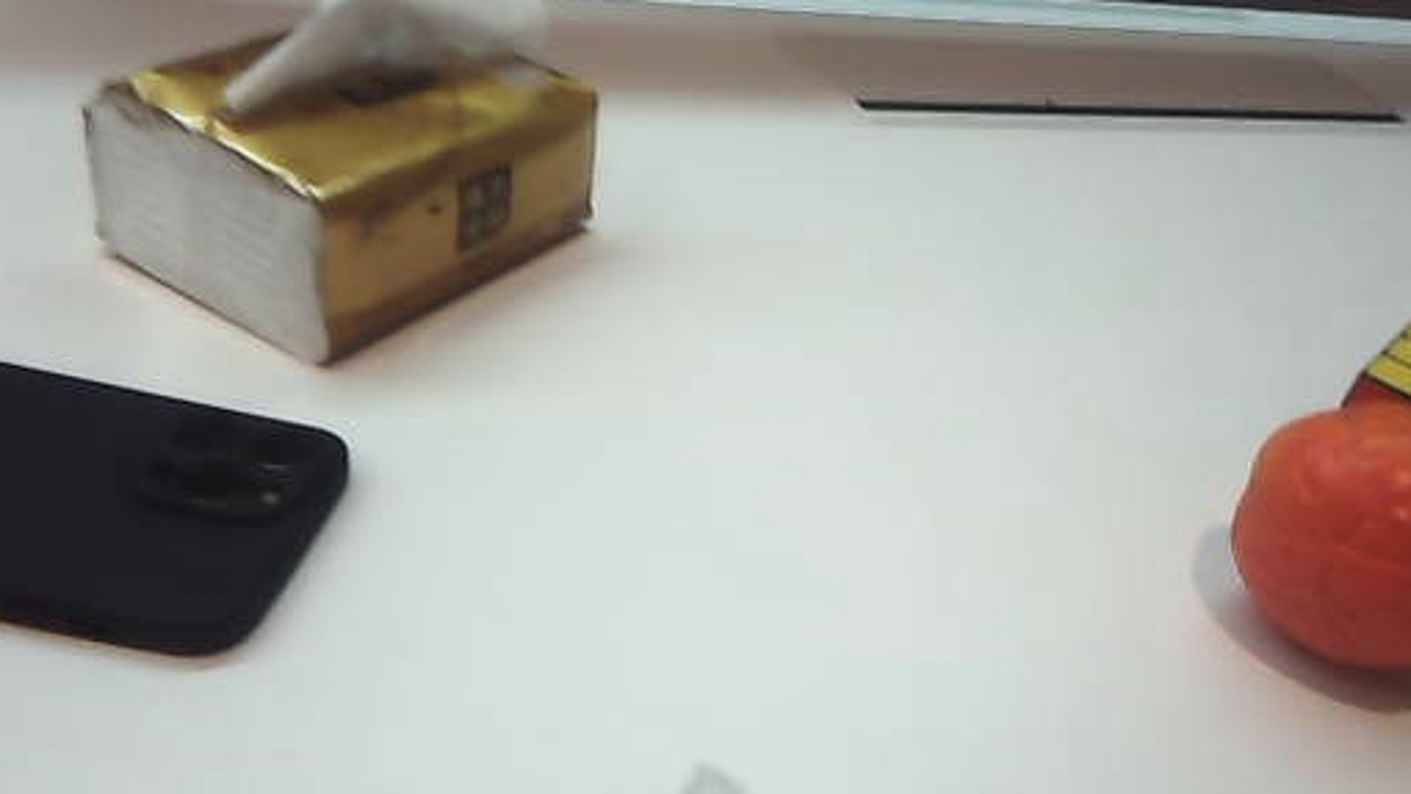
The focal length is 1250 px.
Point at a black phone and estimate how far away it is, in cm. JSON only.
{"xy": [42, 499], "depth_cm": 30.4}
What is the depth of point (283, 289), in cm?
37.5
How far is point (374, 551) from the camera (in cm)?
32.5
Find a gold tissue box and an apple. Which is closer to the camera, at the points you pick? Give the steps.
Gold tissue box: pixel (319, 217), depth: about 35.6 cm
Apple: pixel (1381, 527), depth: about 31.8 cm
Compare the depths: 31.8 < 35.6
Closer: apple
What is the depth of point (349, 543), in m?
0.326
